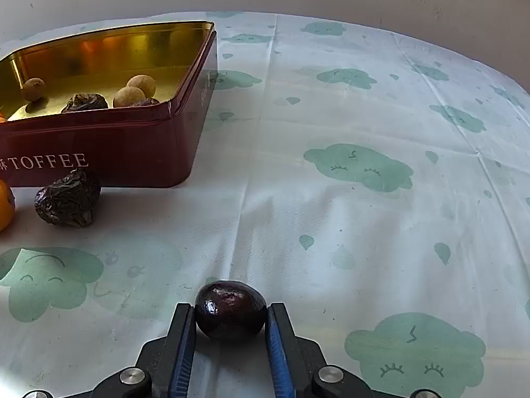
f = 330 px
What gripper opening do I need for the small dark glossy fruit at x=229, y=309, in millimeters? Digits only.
26
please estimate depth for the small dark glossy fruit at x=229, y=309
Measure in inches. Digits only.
4.4
